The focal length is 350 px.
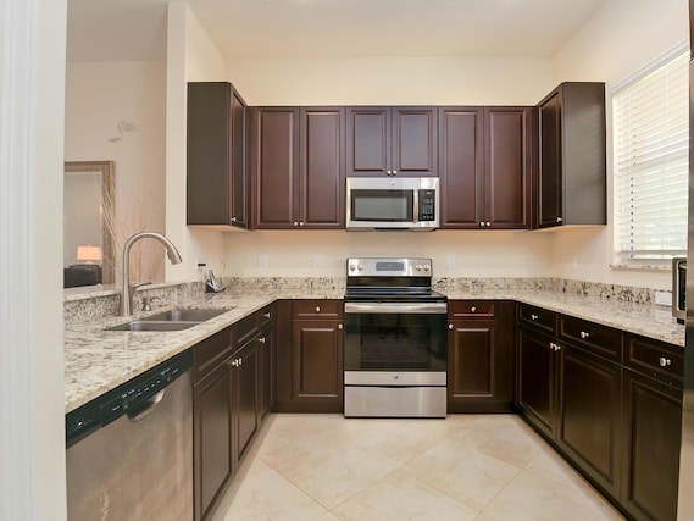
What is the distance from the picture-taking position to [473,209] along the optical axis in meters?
2.94

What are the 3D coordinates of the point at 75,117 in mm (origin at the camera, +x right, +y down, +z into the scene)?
(-2537, -1334, 3376)

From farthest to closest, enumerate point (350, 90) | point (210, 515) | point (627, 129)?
point (350, 90) → point (627, 129) → point (210, 515)

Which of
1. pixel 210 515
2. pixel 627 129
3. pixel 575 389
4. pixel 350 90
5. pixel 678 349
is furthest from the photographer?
pixel 350 90

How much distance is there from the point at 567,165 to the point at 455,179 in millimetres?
806

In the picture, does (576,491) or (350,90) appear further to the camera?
(350,90)

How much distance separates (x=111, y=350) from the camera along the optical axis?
3.92 ft

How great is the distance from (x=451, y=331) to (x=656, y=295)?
1.25m

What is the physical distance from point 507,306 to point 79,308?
2657 mm

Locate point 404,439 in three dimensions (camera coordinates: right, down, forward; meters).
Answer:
(0.38, 1.19, 2.32)

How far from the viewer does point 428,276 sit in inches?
123

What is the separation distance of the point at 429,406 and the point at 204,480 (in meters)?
1.68

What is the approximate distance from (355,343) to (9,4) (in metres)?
2.39

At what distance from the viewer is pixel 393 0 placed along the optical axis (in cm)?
249

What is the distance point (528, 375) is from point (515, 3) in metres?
2.65

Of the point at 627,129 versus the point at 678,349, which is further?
the point at 627,129

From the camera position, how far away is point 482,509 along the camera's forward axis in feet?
5.51

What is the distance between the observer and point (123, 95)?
3.31 m

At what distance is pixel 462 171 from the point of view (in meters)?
2.92

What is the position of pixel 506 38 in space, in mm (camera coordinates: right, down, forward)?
(1337, -1853, 2906)

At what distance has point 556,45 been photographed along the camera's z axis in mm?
3002

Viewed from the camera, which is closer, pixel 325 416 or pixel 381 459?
pixel 381 459

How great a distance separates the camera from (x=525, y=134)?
2.87 metres
